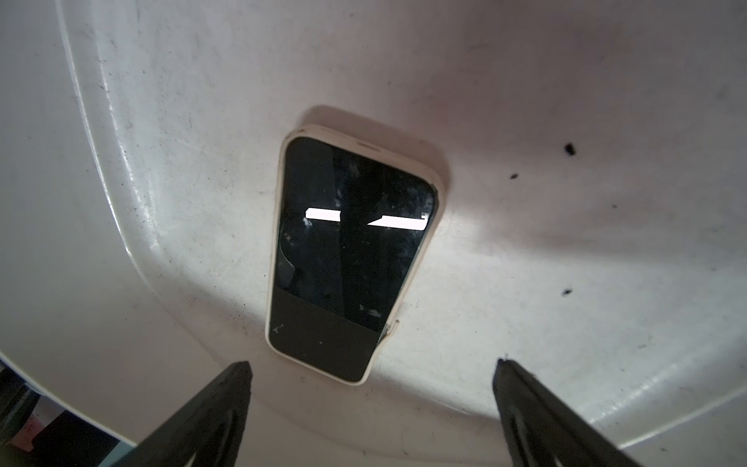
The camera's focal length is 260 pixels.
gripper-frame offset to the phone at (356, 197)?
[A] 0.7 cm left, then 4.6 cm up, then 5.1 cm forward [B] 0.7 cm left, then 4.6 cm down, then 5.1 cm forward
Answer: [A] 0.7 cm left, then 4.6 cm up, then 5.1 cm forward
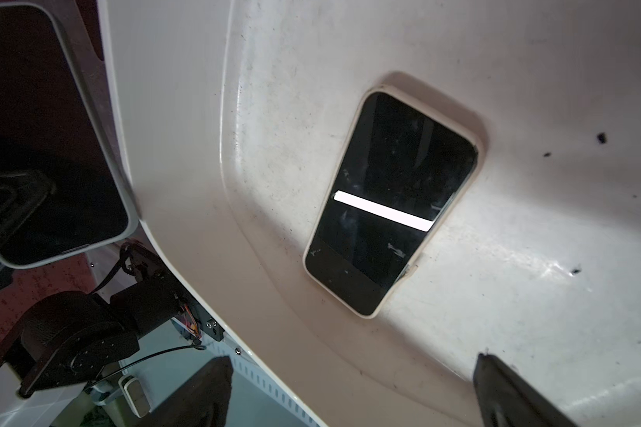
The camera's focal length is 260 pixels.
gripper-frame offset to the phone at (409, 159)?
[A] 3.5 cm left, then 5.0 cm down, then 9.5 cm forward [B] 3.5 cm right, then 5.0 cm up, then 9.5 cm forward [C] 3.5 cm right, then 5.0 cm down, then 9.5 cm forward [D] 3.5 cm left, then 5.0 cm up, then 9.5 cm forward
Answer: [B] 3.5 cm right, then 5.0 cm up, then 9.5 cm forward
